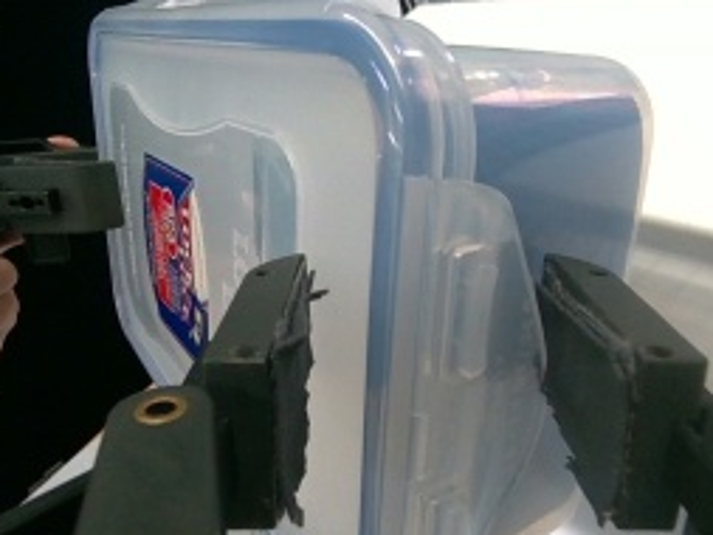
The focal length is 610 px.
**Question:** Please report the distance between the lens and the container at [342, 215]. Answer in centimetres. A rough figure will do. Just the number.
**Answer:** 10

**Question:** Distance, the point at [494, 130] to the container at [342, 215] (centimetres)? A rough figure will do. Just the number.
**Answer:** 3

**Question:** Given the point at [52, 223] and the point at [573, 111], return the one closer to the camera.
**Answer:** point at [573, 111]

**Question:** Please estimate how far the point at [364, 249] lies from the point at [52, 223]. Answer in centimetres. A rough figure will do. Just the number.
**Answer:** 16

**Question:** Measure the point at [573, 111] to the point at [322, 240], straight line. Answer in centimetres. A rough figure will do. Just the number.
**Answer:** 5

